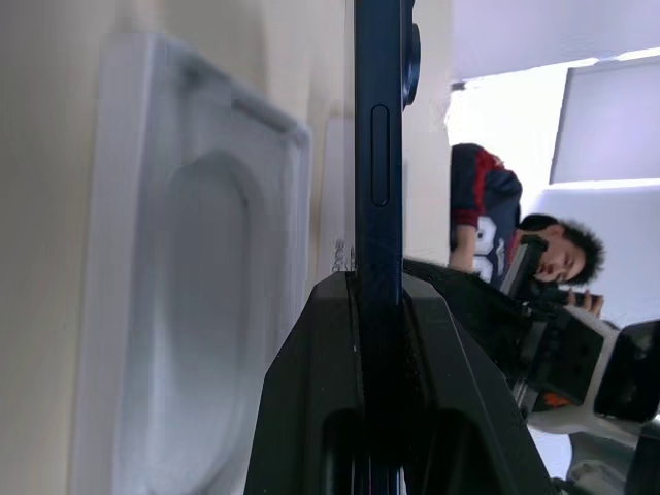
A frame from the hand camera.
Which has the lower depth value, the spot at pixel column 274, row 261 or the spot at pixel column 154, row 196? Going with the spot at pixel column 154, row 196.
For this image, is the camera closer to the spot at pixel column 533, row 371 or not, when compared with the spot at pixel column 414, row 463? Nope.
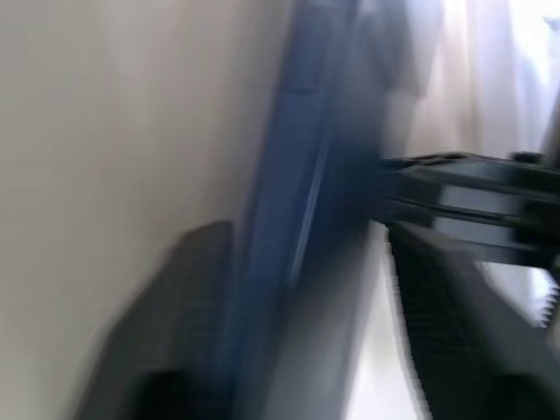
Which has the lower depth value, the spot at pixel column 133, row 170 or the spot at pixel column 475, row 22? Going with the spot at pixel column 133, row 170.
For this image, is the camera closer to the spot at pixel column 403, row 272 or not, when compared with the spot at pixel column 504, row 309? Nope.
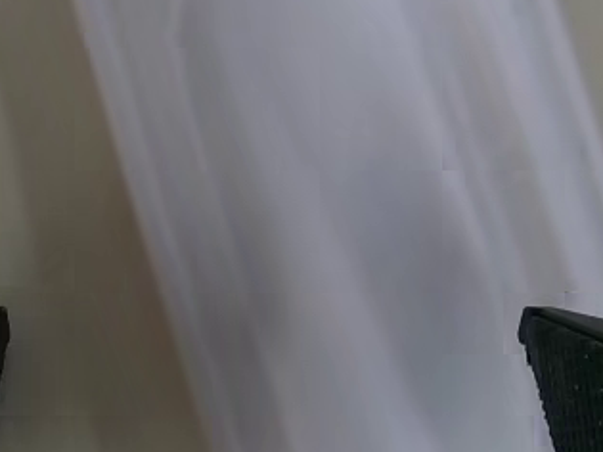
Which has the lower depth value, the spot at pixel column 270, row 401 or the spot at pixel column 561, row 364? Going with the spot at pixel column 561, row 364.
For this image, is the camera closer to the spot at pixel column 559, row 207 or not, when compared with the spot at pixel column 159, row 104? Nope.
